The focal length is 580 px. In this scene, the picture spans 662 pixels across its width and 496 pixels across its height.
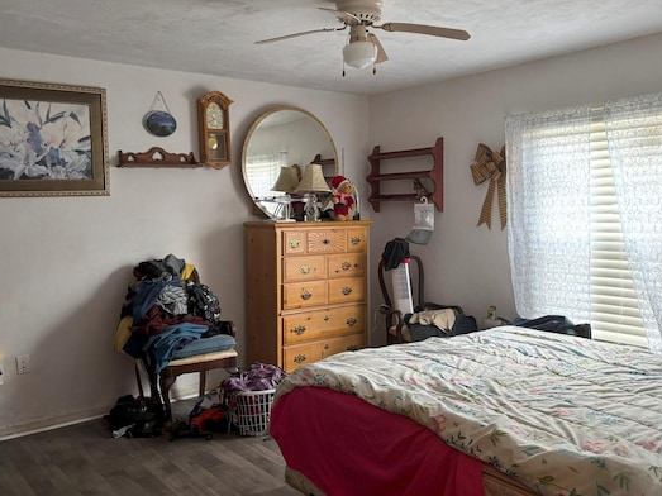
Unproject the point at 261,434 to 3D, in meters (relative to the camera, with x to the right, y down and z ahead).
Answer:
(-0.44, 1.17, 3.71)

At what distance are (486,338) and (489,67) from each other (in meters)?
2.08

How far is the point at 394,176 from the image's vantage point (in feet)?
16.6

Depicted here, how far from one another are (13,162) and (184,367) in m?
1.66

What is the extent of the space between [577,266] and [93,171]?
10.8ft

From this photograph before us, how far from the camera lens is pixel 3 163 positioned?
3639mm

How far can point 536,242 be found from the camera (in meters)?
3.98

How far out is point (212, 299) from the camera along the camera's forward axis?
4.14 metres

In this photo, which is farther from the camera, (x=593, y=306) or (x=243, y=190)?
(x=243, y=190)

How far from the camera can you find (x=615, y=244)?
3611mm

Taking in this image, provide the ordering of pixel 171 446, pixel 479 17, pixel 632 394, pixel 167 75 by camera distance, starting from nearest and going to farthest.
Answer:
pixel 632 394 → pixel 479 17 → pixel 171 446 → pixel 167 75

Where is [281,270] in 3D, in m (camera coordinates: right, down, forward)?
(-0.36, 0.16, 4.29)

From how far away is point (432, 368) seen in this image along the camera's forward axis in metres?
2.60

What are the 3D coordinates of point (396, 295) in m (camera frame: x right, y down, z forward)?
(0.52, 0.37, 4.61)

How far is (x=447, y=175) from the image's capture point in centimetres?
466

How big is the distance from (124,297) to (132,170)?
2.95 ft

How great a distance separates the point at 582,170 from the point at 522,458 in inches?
97.6

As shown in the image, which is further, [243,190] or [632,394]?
[243,190]

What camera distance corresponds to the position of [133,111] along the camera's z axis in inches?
161

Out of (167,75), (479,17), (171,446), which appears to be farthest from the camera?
(167,75)

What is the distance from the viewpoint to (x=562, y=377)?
2507 mm

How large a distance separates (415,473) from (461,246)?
2.79 metres

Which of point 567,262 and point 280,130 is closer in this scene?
point 567,262
